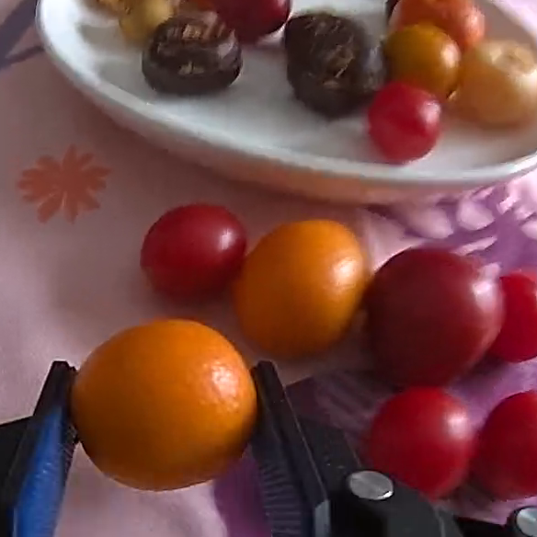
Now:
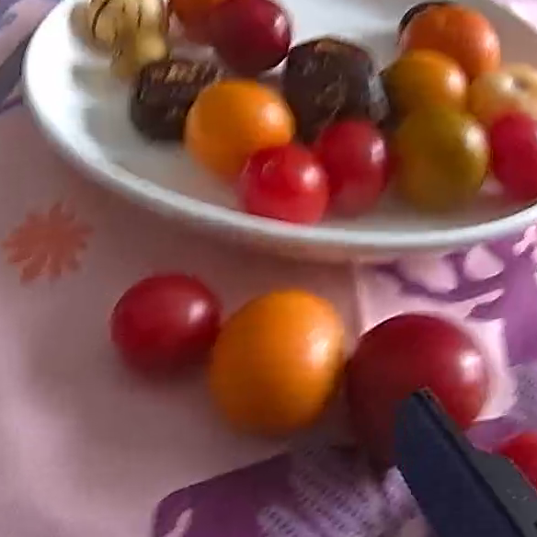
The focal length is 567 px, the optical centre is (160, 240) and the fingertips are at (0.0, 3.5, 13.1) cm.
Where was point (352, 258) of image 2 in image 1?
[363, 197]
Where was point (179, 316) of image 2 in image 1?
[210, 242]
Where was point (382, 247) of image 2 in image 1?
[393, 184]
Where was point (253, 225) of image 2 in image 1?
[279, 160]
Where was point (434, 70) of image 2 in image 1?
[429, 40]
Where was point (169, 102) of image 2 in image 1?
[185, 57]
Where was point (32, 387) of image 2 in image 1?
[56, 319]
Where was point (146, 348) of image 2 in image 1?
[180, 273]
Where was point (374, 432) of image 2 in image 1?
[394, 357]
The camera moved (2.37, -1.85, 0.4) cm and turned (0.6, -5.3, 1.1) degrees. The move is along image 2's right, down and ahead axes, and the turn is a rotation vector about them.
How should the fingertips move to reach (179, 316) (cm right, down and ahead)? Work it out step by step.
Match in image 1: (210, 242)
Lens distortion: small
With the camera's turn undone = (210, 242) rotated by (-0.6, 5.3, -1.1) degrees = (264, 247)
Parallax in x = 264 − 179 = 85 px
Pixels from centre = 264 − 160 = 104 px
Depth = (focal length × move right − pixels from centre × move ahead) / parallax = (567 × 2.37 − 104 × 0.4) / 85 = (1343.79 − 41.6) / 85 = 1302.19 / 85 = 15.3 cm
Right of the camera = (x − centre x) × depth / focal length = (179 − 160) × 15.3 / 567 = 0.5 cm
Down from the camera = (y − centre y) × depth / focal length = (316 − 240) × 15.3 / 567 = 2.1 cm
From the fingertips = (right, down, depth) − fingertips = (0.5, 2.1, 15.3) − (0.0, 3.5, 13.1) = (0.5, -1.4, 2.2) cm
Between the fingers? no
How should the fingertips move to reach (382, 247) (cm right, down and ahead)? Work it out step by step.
Match in image 1: (393, 184)
Lens distortion: too large to triangulate
Depth by eye ≈ 14.4 cm
Right of the camera ≈ 5.9 cm
Down from the camera ≈ 0.2 cm
From the fingertips = (right, down, depth) − fingertips = (5.9, 0.2, 14.4) − (0.0, 3.5, 13.1) = (5.9, -3.3, 1.3) cm
Between the fingers? no
